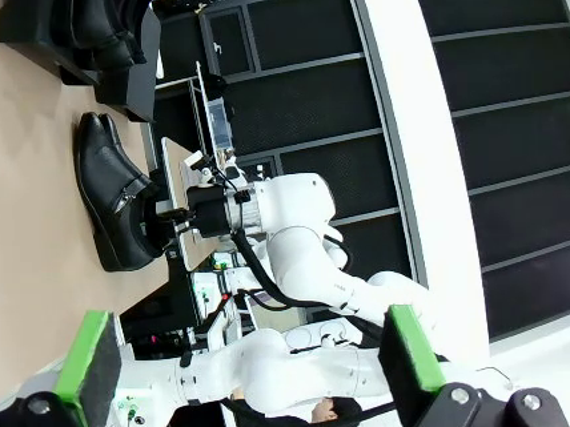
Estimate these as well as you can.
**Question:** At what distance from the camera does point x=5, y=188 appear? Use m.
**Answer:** I'd estimate 0.49 m.

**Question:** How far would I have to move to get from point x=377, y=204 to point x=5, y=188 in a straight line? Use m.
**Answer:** Straight line: 4.83 m.

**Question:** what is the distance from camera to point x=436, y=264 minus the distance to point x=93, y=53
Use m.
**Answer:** Estimated 4.09 m.

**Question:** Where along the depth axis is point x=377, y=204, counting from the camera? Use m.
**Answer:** Around 5.13 m.

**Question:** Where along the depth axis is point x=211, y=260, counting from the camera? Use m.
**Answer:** 2.76 m from the camera.

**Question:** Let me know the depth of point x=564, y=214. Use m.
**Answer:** About 4.79 m from the camera.

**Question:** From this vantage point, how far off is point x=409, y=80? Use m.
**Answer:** Around 4.73 m.

